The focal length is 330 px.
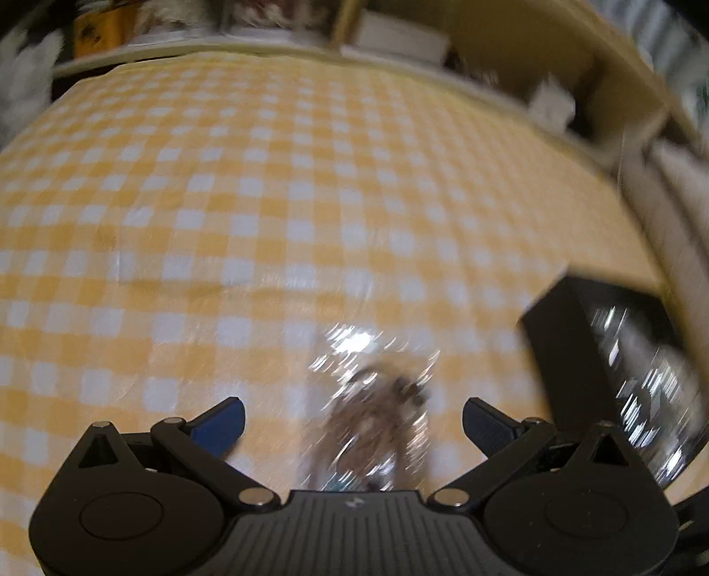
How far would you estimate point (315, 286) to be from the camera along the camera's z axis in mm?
194

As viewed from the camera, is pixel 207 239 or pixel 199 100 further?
pixel 199 100

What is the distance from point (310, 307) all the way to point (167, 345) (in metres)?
0.083

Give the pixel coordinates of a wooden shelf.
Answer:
(491,37)

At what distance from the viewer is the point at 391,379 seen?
181 mm

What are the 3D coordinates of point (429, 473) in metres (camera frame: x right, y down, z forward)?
(0.040, 0.079, 0.159)

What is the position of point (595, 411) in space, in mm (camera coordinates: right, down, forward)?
(152, 56, 161)

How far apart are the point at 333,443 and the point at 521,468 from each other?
0.343 feet

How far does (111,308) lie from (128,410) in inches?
2.30

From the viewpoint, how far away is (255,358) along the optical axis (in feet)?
0.538

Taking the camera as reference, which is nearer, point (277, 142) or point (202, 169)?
point (202, 169)

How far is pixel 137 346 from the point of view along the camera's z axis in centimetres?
14.4

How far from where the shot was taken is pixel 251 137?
0.241 meters

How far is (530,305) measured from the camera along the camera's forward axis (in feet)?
0.805

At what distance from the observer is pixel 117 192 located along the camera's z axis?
0.176 m

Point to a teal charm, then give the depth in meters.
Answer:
(377, 420), 0.167 meters

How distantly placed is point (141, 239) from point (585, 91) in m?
1.037

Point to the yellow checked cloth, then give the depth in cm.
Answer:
(265,221), 20.3 cm

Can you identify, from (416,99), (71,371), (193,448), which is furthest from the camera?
(416,99)

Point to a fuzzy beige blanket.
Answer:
(673, 212)

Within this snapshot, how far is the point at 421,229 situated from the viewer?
24.6 centimetres
